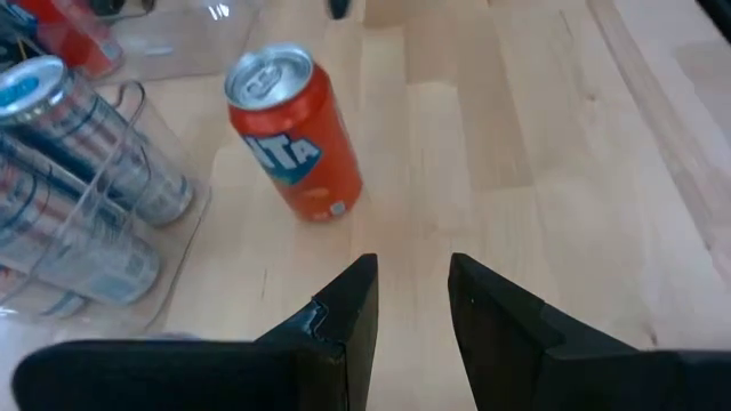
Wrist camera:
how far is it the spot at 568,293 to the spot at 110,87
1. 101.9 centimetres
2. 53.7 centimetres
2.
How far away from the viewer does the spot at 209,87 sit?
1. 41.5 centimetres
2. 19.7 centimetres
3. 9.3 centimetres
1.
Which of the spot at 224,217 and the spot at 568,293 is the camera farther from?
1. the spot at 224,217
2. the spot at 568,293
1.
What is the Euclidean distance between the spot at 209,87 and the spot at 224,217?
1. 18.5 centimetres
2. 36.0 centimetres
1.
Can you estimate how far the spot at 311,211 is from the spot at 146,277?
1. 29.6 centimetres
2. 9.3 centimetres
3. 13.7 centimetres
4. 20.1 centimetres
3.
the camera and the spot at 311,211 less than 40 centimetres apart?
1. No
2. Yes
2.
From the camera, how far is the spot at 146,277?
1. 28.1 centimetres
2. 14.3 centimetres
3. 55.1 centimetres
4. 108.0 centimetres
1.
